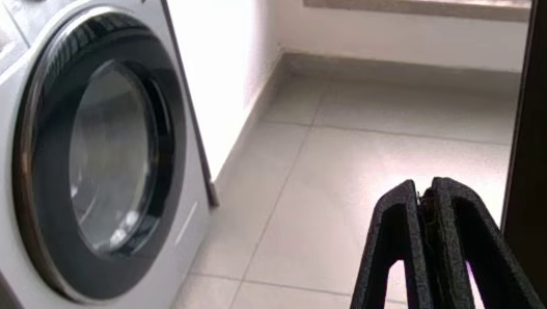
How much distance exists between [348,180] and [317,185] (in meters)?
0.084

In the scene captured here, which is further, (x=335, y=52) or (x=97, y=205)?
(x=335, y=52)

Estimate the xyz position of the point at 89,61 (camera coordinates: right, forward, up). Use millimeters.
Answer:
(-276, 1095, 138)

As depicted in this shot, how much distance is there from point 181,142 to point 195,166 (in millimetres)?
176

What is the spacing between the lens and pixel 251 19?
1916 millimetres

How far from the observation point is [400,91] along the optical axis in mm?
2055

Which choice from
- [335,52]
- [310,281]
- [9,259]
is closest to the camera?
[9,259]

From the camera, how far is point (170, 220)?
1.372 meters

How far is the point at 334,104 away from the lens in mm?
2036

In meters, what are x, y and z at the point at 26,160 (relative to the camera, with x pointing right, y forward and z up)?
(-0.334, 0.977, -0.012)

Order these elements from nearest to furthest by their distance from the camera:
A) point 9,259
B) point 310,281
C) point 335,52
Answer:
point 9,259 → point 310,281 → point 335,52

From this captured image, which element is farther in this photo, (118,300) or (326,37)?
(326,37)

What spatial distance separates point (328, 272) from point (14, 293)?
73.9cm

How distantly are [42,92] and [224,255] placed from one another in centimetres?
74.1

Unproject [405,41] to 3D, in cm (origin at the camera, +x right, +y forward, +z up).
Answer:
(39.7, 200.3, 33.7)

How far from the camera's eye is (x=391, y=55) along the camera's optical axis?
2048 millimetres

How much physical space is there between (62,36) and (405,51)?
3.998 feet

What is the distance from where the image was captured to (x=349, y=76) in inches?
84.27

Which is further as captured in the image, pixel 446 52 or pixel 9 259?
pixel 446 52

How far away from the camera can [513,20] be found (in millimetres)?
1844

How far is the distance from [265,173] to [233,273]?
1.162ft

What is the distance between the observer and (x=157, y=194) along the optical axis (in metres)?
1.330

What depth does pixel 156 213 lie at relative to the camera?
132.0cm
